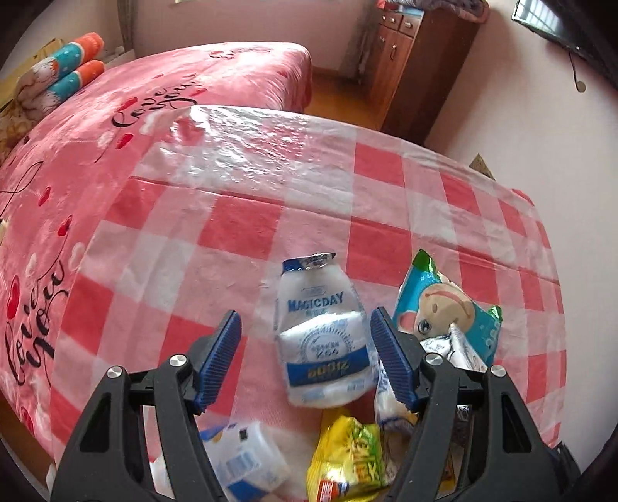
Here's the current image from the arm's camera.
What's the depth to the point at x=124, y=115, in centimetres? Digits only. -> 43.0
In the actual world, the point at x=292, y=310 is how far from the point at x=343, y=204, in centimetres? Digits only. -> 11.1
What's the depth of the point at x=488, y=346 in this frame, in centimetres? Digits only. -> 12.7
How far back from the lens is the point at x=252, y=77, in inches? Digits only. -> 21.4
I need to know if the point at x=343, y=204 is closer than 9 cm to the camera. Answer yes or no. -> No.
